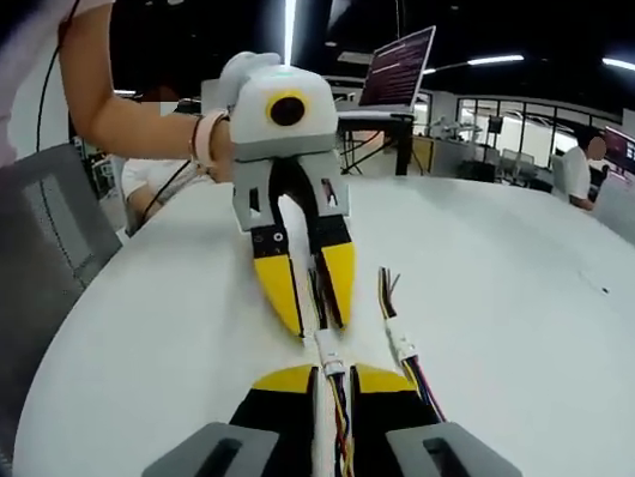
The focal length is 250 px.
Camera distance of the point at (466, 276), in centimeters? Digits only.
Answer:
20.3
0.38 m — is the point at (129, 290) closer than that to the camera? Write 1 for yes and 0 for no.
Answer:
1
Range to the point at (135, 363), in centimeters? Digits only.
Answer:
11.6
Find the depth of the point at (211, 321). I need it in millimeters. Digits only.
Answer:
157
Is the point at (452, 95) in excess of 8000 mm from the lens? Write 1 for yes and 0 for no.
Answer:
0
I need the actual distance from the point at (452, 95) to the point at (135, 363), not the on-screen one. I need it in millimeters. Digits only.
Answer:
6704
